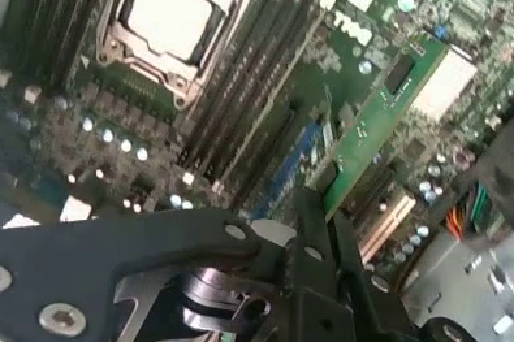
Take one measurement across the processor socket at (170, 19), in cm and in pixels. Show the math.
Physical size ≈ 7.5 cm
Opposite edges: (110, 1), (229, 38)
Size in the image = √((229 − 110)² + (38 − 1)²) = 125 px
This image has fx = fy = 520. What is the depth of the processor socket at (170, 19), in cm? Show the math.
Distance from the camera = focal length × physical size ÷ size in the image = 520 × 7.5 ÷ 125 = 31.2 cm
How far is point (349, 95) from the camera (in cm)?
34.0
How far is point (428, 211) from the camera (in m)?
0.375
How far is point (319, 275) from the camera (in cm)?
12.3
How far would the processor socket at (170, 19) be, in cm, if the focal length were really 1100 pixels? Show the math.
Distance from the camera = focal length × physical size ÷ size in the image = 1100 × 7.5 ÷ 125 = 66.0 cm
